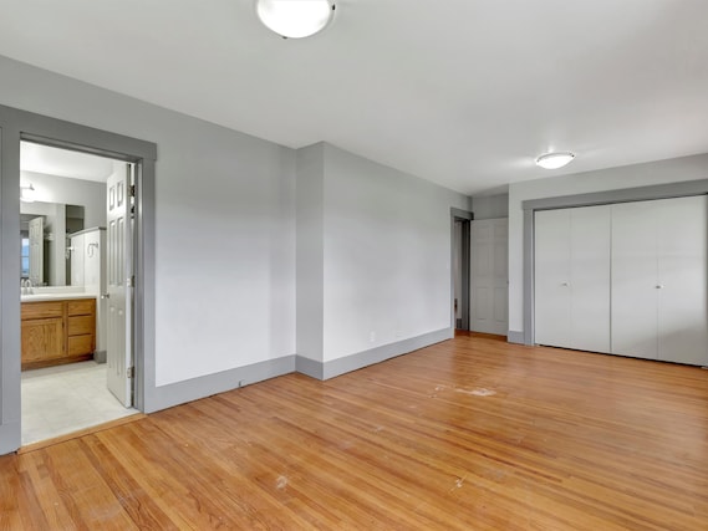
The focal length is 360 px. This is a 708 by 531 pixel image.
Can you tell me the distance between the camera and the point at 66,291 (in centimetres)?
475

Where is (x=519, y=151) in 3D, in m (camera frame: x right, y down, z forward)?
(1.90, -1.32, 4.20)

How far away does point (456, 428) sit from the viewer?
272 centimetres

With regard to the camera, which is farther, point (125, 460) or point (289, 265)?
point (289, 265)

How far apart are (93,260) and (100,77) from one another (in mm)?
2902

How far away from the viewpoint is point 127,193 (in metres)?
2.93

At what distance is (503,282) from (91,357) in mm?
6429

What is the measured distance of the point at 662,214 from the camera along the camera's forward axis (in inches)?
186

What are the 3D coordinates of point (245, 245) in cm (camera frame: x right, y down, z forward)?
(-110, -20, 355)

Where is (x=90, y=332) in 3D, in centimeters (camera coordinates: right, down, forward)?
(-337, 86, 437)

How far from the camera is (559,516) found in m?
1.79

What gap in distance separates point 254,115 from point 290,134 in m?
0.54

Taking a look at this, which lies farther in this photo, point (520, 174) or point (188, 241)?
point (520, 174)

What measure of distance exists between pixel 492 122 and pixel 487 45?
4.20ft

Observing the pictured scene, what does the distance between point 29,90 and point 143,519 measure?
8.93 ft

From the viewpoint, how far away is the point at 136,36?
6.57 feet

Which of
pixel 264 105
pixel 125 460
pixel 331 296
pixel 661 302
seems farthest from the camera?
pixel 661 302

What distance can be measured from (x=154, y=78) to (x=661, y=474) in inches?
162

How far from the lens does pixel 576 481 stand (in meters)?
2.09

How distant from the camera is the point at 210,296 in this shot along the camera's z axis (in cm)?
325

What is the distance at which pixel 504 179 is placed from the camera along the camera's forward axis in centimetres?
557

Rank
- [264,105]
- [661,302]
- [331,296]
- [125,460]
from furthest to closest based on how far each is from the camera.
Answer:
[661,302]
[331,296]
[264,105]
[125,460]

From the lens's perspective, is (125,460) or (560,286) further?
(560,286)
